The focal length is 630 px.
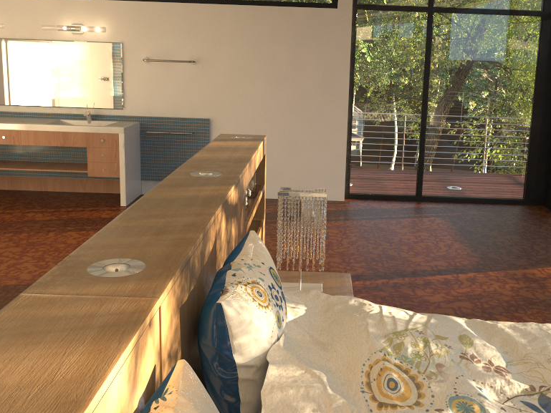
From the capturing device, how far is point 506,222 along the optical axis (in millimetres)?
5918

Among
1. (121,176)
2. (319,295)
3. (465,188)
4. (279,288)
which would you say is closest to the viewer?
(279,288)

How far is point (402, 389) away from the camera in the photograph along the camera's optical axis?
1681mm

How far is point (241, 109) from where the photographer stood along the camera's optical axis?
6.53m

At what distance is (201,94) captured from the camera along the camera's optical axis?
653cm

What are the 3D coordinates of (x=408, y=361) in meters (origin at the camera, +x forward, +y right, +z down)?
(1.79, 0.38, 0.44)

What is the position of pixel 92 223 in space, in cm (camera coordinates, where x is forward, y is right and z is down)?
(567, -159, 15)

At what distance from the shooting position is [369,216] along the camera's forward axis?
6069mm

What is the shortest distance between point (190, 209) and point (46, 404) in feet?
4.10

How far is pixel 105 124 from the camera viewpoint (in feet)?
21.6

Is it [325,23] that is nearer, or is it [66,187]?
[325,23]

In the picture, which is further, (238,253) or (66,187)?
(66,187)

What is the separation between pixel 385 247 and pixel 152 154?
9.26 ft

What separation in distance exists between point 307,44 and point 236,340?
5.04m

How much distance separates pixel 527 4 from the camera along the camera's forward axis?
20.3 feet

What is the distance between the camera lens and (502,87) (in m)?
6.40

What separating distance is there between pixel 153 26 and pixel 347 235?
115 inches

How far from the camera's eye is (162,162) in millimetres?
6702

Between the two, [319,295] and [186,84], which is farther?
[186,84]

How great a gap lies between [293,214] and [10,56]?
15.3 feet

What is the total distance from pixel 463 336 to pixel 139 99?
5.20 metres

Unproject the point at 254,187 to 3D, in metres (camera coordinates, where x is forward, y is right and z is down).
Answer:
(3.88, -0.12, -0.12)

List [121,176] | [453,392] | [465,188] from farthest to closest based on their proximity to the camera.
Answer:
[465,188]
[121,176]
[453,392]
